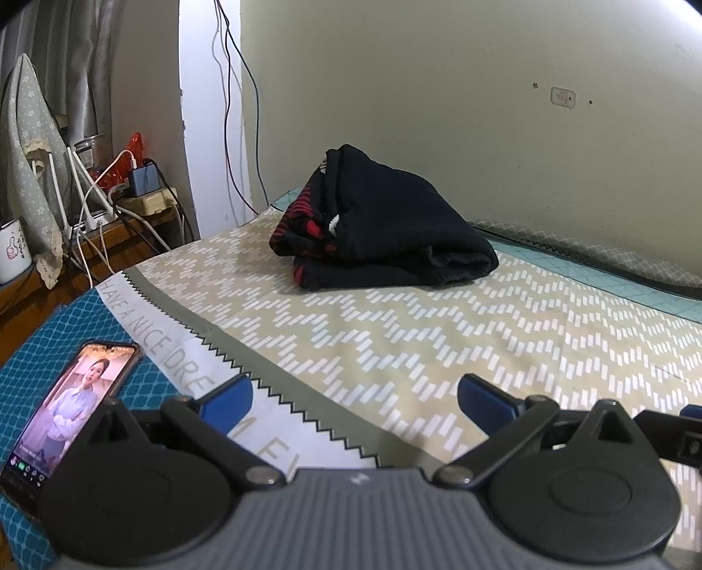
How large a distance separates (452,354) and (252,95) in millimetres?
640

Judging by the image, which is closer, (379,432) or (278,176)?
(379,432)

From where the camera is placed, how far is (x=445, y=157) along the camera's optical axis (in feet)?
1.476

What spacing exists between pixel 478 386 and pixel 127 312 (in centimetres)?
31.5

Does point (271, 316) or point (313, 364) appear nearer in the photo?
point (313, 364)

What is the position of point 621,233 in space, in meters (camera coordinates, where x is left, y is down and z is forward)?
(-0.377, -0.097, 0.354)

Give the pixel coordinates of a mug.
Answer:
[13, 250]

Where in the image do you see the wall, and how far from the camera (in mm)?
[439,88], 399 mm

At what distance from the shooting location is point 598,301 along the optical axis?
0.885 feet

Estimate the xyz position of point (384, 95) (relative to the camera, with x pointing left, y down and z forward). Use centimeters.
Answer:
(-4.0, -32.5, 44.5)

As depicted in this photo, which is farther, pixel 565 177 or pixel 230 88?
pixel 230 88

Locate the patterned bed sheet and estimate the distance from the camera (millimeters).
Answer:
(439,333), 241 millimeters

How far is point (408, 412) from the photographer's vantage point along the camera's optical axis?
17.8 cm

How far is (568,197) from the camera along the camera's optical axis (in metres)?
0.380

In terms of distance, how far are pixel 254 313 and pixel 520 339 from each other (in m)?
0.216

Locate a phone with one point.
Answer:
[70,408]

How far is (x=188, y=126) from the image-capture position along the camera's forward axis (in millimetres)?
498

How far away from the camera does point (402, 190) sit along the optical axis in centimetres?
34.0

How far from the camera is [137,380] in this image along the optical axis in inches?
7.65

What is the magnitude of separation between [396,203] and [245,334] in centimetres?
19.6

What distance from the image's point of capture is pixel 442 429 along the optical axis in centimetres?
16.7

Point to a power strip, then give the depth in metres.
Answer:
(149, 202), 0.465 metres
